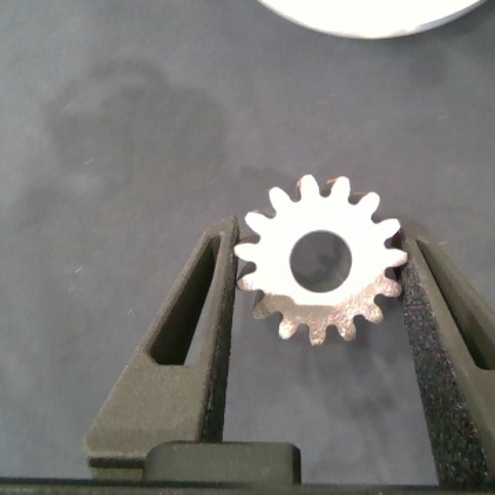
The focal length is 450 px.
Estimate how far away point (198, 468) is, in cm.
6.0
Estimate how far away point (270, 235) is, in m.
0.108
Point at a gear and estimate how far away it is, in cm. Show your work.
Location: (319, 310)
Endpoints: (254, 264), (405, 251)
Span in pixels = sqrt((405 - 254)**2 + (264 - 251)**2) = 152 px
True span ~ 3.7 cm
Distance from the camera = focal length * true span / span in pixels = 450 * 3.7 / 152 = 11.0 cm
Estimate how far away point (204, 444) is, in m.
0.062
